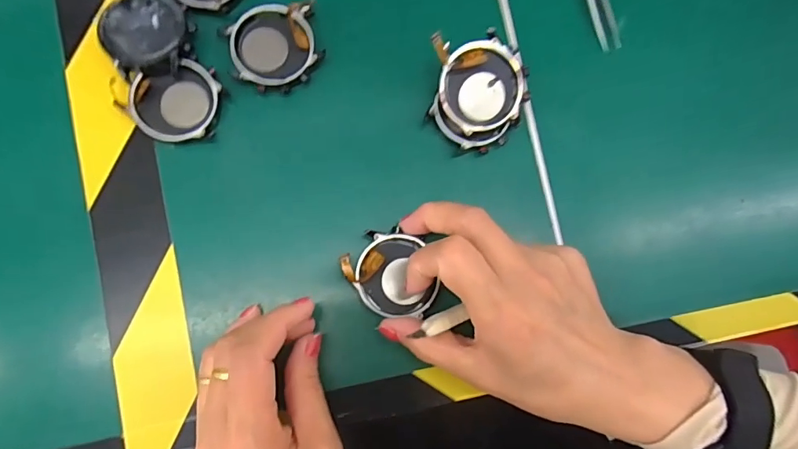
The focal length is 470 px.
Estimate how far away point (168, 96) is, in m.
0.250
